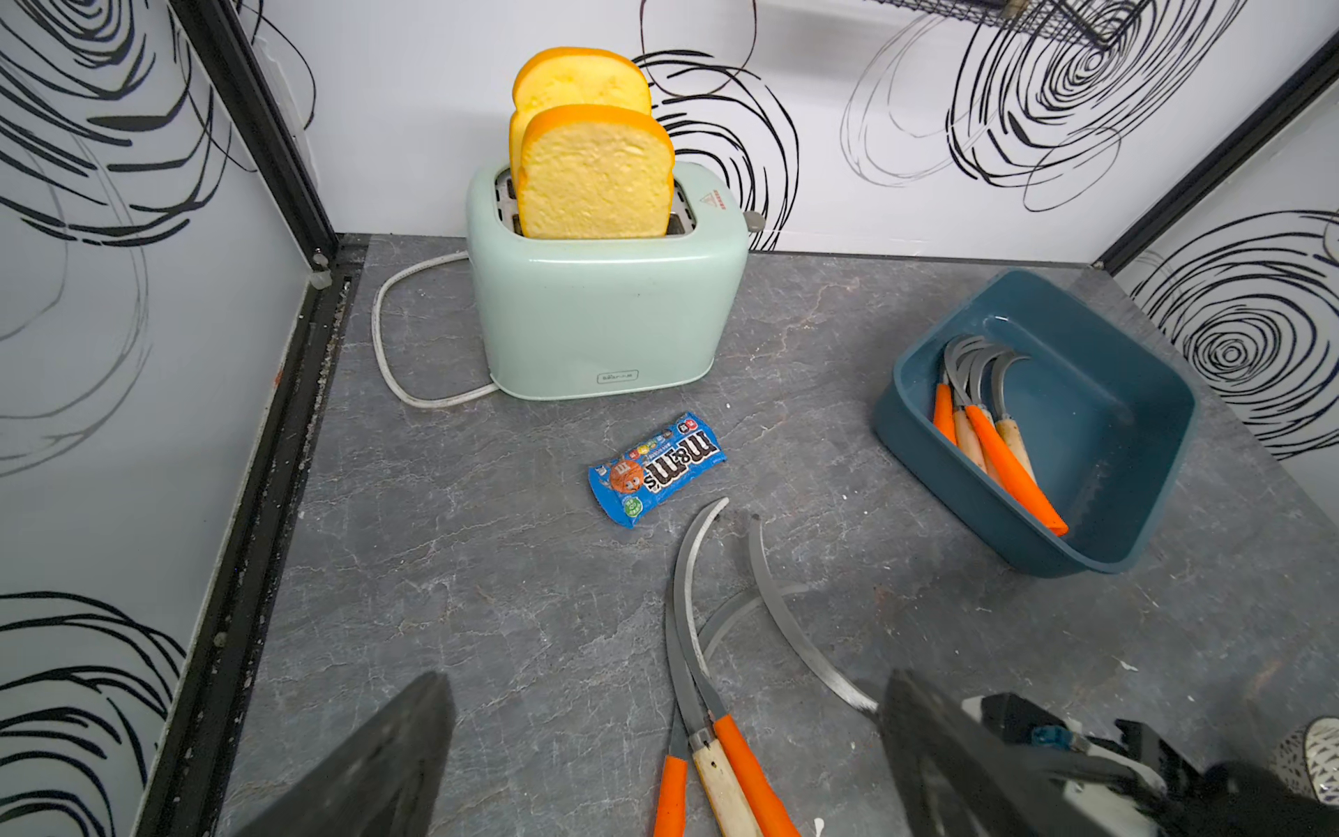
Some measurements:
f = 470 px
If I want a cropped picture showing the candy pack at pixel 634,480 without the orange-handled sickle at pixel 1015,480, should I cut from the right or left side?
Right
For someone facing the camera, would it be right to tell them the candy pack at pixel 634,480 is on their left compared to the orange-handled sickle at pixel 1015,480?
No
